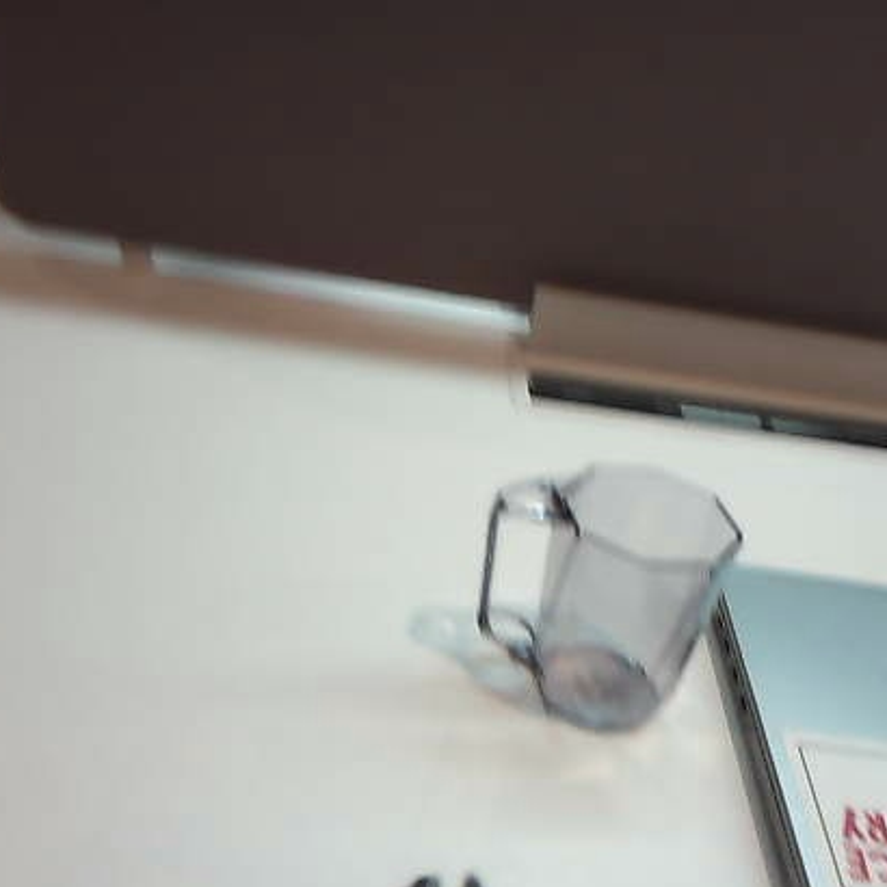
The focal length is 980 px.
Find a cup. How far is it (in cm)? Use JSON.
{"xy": [652, 611], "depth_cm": 40.3}
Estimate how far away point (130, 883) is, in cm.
34.2
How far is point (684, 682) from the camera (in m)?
0.49
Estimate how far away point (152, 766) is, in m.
0.39
